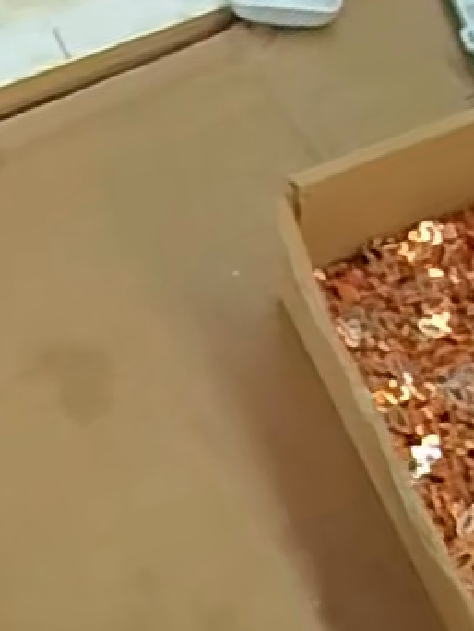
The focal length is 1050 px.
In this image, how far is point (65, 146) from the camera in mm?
418

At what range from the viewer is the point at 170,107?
0.42 meters

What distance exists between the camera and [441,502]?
0.33m

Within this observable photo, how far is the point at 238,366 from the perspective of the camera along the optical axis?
37.7cm

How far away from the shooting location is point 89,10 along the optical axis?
433mm

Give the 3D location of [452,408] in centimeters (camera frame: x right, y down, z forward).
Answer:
(7.1, 3.0, 34.7)

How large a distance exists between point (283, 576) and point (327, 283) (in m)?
0.10

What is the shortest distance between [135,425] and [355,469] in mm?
77

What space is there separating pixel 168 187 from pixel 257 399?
0.305 feet

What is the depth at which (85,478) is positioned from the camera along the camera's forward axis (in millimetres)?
359

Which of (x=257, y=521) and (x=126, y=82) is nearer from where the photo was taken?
(x=257, y=521)

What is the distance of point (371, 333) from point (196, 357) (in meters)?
0.07

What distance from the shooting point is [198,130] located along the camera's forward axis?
1.375 feet

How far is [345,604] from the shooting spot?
13.41 inches

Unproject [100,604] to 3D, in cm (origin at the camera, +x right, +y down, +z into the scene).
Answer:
(-4.4, 9.2, 33.9)

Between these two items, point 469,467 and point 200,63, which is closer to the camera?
point 469,467

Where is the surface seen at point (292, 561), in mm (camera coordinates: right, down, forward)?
(18, 81, 348)

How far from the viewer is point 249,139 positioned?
414 mm

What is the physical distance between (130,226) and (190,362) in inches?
2.41

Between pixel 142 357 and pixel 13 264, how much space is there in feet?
0.21
